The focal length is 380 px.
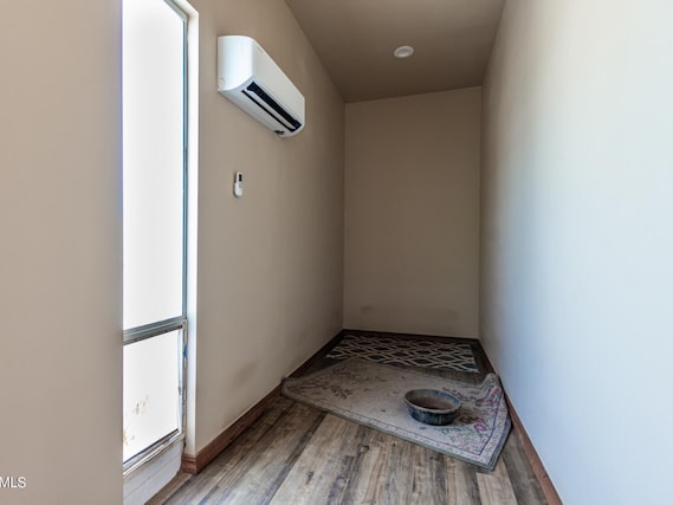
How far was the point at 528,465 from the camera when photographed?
1.87m

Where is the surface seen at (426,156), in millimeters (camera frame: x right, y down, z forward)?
(1072, -1148, 4550)

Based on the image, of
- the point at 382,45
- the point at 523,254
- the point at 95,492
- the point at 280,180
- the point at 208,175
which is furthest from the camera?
the point at 382,45

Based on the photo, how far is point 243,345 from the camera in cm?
217

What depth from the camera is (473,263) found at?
4.45m

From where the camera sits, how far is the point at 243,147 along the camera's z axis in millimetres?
2154

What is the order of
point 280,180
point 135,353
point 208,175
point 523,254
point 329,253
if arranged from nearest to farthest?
point 135,353, point 208,175, point 523,254, point 280,180, point 329,253

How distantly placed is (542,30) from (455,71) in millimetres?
2226

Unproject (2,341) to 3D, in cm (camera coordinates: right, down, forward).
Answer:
(-84, 22, 92)

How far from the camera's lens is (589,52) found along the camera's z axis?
130cm

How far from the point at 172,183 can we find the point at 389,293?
342 cm

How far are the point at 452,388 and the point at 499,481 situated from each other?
44.8 inches

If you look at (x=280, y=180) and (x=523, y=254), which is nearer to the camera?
(x=523, y=254)

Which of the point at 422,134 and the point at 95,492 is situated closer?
the point at 95,492

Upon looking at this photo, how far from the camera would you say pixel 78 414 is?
113cm

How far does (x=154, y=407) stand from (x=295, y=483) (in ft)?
2.33

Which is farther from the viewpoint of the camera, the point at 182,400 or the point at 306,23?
the point at 306,23

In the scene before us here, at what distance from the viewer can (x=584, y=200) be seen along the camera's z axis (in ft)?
4.37

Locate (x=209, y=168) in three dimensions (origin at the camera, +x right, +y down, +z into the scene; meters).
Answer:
(-0.63, -0.42, 1.84)

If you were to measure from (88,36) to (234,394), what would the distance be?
1.76m

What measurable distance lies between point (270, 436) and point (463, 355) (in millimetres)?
2394

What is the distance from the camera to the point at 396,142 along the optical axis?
4631 millimetres

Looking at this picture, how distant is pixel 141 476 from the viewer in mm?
1491
